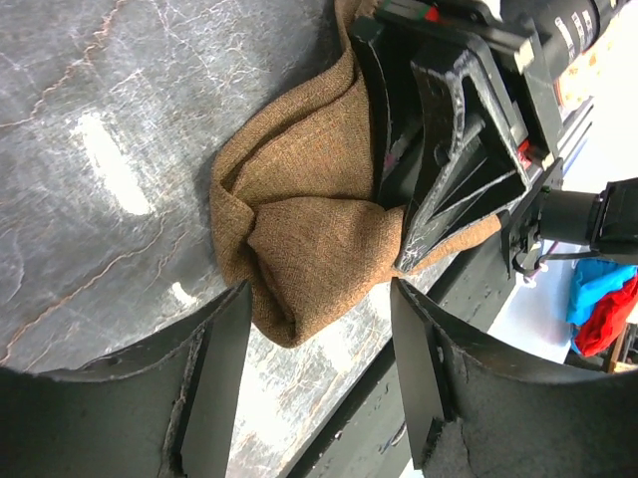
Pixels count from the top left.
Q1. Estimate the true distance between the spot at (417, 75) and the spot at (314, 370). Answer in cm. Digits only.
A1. 16.8

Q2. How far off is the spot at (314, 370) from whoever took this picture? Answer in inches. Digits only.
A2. 9.1

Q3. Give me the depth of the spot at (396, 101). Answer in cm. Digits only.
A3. 18.4

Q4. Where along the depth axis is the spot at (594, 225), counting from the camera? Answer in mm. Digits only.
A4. 420

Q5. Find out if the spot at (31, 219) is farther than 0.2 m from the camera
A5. no

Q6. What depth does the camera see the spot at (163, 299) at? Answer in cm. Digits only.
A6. 15.3

